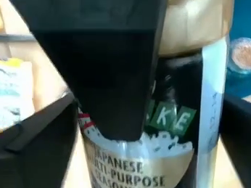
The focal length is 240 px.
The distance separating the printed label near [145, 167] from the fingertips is 34 mm.
